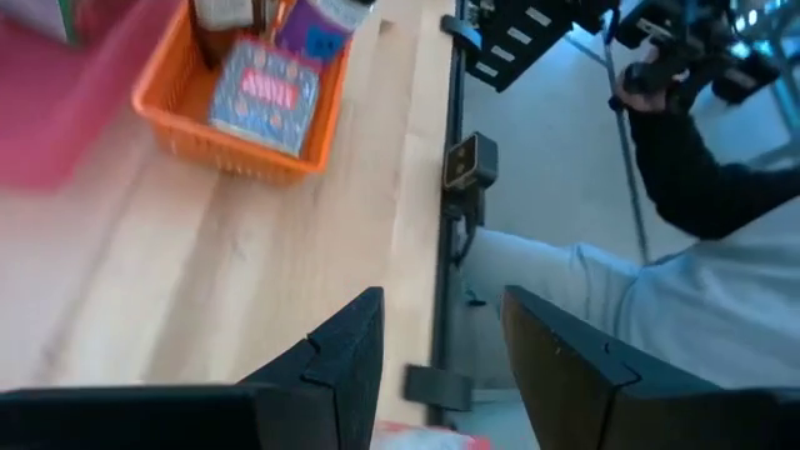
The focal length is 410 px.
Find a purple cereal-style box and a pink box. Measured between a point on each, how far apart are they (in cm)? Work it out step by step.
Purple cereal-style box: pixel (268, 86), depth ~ 27.6 cm
Pink box: pixel (65, 85), depth ~ 26.0 cm
Difference in the image plane ~ 12.7 cm
Depth difference = 27.6 - 26.0 = 1.6 cm
Distance = sqrt(difference in the image plane**2 + depth difference**2) = sqrt(12.7**2 + 1.6**2) = 12.8 cm
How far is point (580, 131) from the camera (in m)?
2.177
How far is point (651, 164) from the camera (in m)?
0.642
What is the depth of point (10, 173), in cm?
22.9
